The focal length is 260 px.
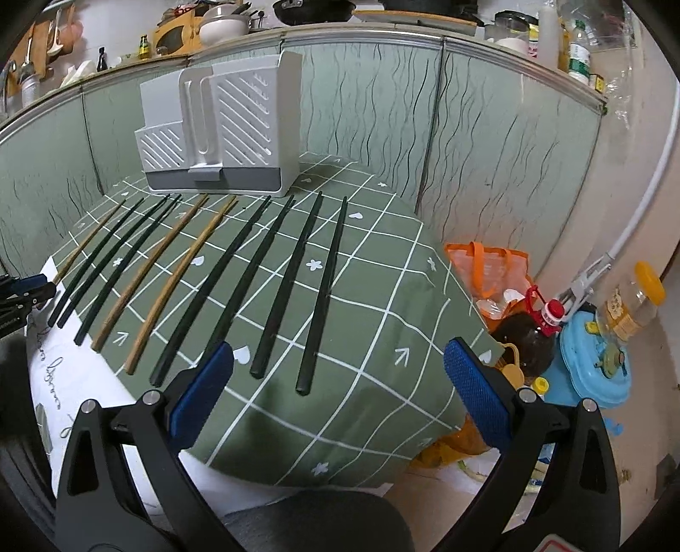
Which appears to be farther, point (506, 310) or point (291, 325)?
point (506, 310)

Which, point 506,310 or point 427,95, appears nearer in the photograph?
point 506,310

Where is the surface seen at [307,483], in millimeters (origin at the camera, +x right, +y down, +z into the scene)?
(-21, 150, 138)

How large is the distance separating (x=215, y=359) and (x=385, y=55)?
0.697 m

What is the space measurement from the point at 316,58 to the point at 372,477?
2.758 ft

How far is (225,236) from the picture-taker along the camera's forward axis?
0.245 meters

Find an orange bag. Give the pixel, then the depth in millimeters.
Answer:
[488,271], 552 millimeters

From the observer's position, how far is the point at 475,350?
0.208 meters

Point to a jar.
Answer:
[633,305]

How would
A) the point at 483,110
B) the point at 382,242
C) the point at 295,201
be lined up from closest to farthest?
1. the point at 382,242
2. the point at 295,201
3. the point at 483,110

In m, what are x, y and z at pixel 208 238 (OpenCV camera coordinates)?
(-0.131, -0.034, 0.242)

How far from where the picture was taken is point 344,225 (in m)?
0.271

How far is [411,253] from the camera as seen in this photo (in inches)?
9.28

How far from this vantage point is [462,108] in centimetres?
47.3

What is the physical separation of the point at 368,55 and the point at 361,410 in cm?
71.2

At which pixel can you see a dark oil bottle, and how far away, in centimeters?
(531,335), 38.2 centimeters

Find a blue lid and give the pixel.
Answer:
(595,361)

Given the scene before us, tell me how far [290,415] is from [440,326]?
5.32 inches

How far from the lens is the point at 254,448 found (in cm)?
11.4

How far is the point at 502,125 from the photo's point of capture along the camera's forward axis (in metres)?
0.451

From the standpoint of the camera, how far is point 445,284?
0.736ft
